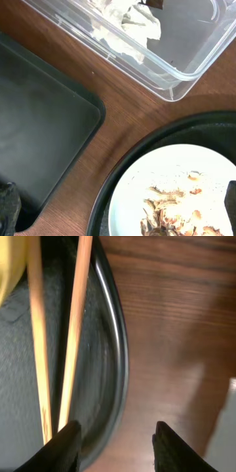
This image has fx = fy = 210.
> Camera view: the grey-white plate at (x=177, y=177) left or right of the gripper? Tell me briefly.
It's right for the grey-white plate at (x=177, y=177).
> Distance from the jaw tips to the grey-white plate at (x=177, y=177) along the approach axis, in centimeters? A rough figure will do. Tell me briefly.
15 centimetres or so.
